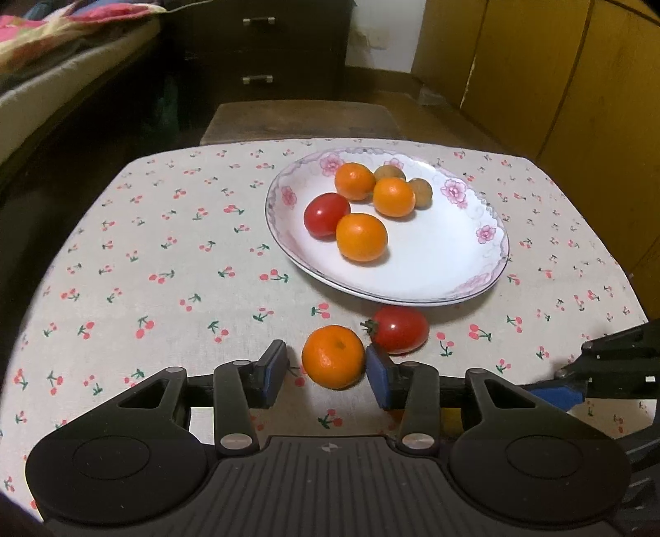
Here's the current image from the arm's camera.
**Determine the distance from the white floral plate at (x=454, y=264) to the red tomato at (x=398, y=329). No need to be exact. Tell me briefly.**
The distance is about 9cm.

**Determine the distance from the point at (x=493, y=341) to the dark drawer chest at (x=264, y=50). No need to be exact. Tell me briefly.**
The distance is about 95cm.

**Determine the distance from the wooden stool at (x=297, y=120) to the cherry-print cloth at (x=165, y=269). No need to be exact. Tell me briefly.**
The distance is about 30cm.

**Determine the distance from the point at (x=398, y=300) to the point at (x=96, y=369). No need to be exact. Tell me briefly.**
The distance is about 19cm.

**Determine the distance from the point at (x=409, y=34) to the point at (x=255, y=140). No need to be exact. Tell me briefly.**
The distance is about 125cm.

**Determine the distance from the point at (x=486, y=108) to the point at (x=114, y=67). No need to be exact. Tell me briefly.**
The distance is about 106cm.

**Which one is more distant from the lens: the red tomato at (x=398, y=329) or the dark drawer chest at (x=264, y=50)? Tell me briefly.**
The dark drawer chest, it's more distant.

